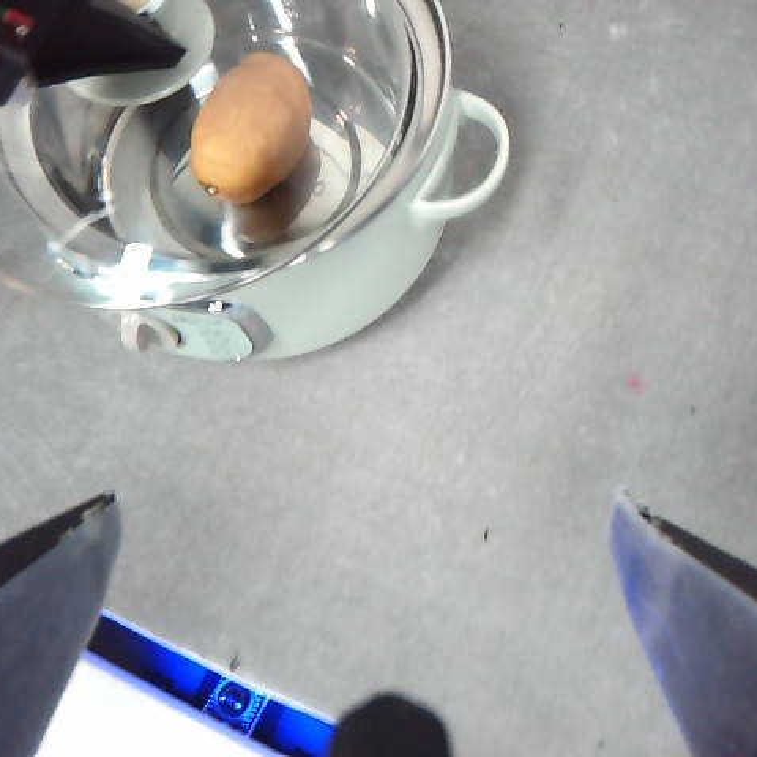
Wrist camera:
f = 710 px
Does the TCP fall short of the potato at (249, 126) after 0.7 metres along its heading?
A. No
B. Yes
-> A.
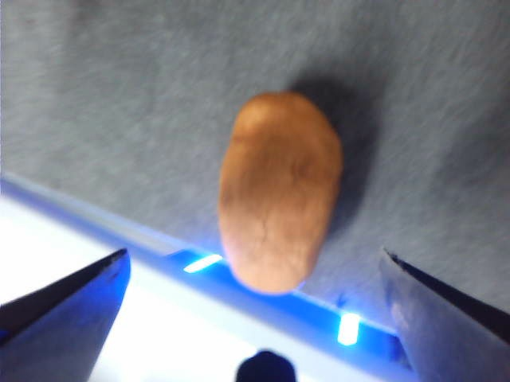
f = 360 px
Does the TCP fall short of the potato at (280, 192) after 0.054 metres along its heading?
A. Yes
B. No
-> B.
